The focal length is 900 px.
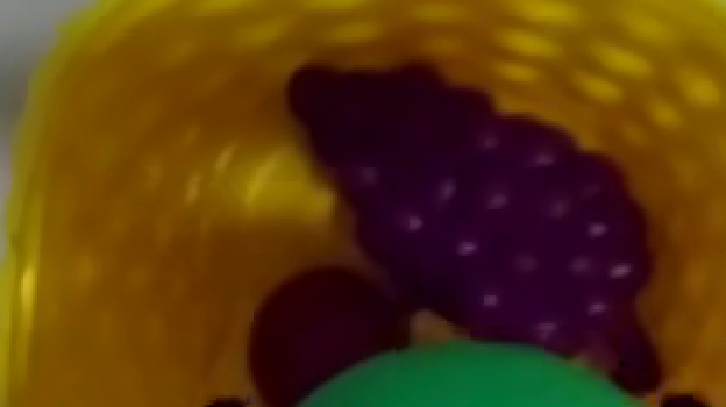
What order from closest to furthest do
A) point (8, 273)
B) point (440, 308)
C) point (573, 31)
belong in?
point (8, 273) < point (573, 31) < point (440, 308)

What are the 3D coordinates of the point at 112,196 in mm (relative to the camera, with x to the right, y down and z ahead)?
(-69, -2, 243)

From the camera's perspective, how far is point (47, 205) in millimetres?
211

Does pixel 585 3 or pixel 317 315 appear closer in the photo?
pixel 585 3

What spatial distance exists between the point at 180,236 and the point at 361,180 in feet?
0.205

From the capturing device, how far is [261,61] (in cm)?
25.9

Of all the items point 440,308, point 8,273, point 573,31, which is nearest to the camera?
point 8,273

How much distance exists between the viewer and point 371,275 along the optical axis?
0.277 m

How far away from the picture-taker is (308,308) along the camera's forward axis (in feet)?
0.878

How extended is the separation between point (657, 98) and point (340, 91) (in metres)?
0.092

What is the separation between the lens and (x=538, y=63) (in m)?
0.252

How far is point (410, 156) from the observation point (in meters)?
0.258

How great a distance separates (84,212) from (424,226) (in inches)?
3.74

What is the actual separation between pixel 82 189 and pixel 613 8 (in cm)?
14.2

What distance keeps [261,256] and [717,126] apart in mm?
147

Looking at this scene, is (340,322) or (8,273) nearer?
(8,273)

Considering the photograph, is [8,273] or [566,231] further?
[566,231]

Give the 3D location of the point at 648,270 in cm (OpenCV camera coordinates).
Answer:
(8.6, 2.1, 26.2)

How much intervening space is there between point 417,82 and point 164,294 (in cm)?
10.1

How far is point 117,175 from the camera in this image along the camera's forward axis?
0.242m

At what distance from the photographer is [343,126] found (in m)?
0.264

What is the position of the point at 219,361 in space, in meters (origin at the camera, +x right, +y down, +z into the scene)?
(-0.047, 0.052, 0.292)

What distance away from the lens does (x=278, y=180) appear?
29.0cm
